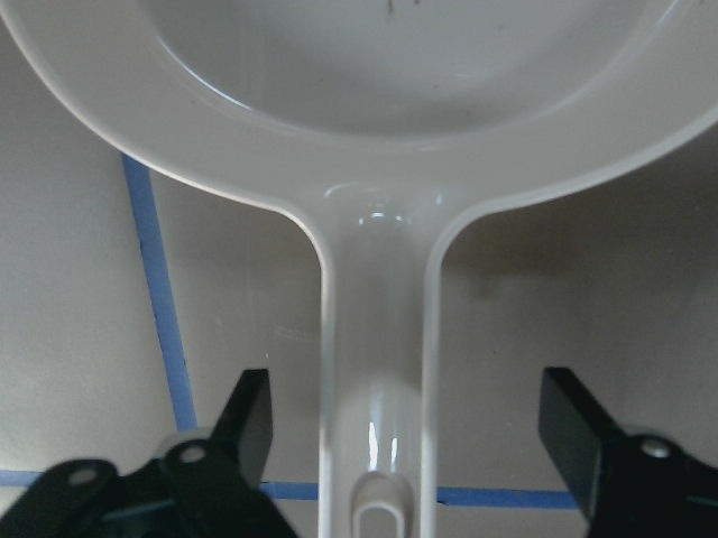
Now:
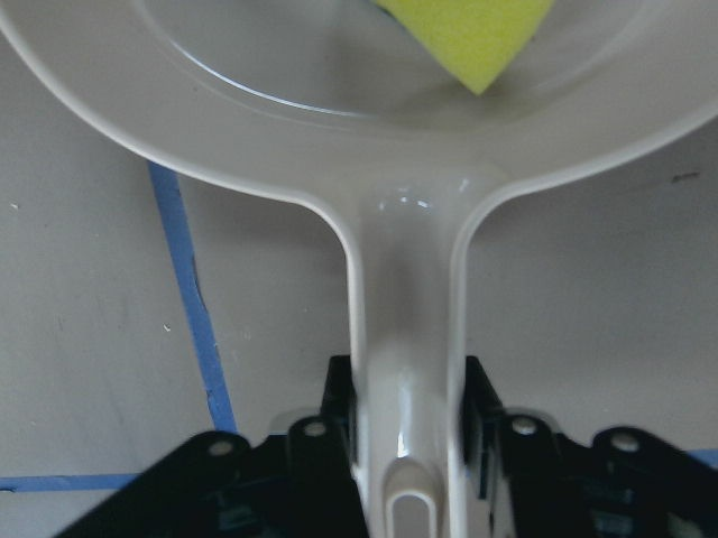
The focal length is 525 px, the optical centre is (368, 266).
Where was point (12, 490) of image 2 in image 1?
[447, 504]
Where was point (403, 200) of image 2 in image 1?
moved
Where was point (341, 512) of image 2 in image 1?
on the gripper
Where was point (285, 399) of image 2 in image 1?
out of view
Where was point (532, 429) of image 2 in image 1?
on the gripper
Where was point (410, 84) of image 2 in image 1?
out of view
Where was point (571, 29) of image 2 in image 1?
out of view
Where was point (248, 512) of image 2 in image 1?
on the gripper
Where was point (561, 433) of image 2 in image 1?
on the gripper
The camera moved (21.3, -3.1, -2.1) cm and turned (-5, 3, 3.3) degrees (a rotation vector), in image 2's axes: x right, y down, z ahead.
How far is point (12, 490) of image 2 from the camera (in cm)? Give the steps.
In image 1: (447, 504)
Lens distortion: small
Corrected for the turn = (447, 504) rotated by (5, -3, -3.3) degrees = (429, 445)
Disparity in x = 429 − 12 = 417 px
Pixels from centre = 429 − 368 = 61 px
Depth = (focal length × move right − pixels from centre × move ahead) / disparity = (525 × 21.3 − 61 × (-2.1)) / 417 = (11182.5 − (-128.1)) / 417 = 11310.6 / 417 = 27.1 cm
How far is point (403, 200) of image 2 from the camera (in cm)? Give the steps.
In image 1: it moved, so can't triangulate
Depth by eye ≈ 15.5 cm
